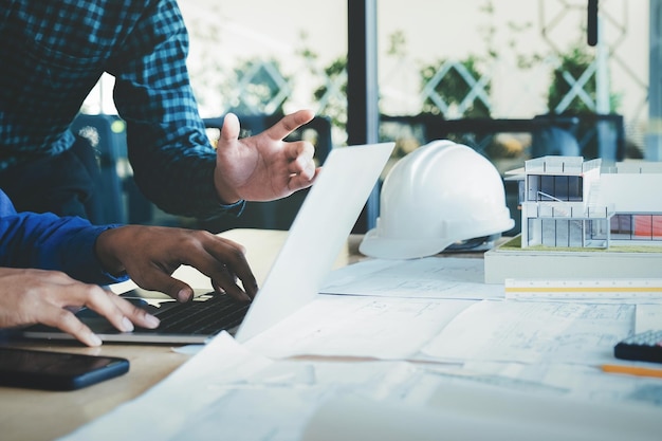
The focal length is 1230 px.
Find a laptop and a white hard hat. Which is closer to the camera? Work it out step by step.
Laptop: pixel (283, 273), depth ≈ 126.1 cm
White hard hat: pixel (437, 202), depth ≈ 189.1 cm
Comparison: 126.1 < 189.1
Closer to the camera: laptop
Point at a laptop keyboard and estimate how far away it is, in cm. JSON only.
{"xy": [201, 316], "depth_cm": 136.2}
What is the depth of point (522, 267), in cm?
160.9
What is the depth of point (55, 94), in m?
2.542
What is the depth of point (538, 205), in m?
1.611
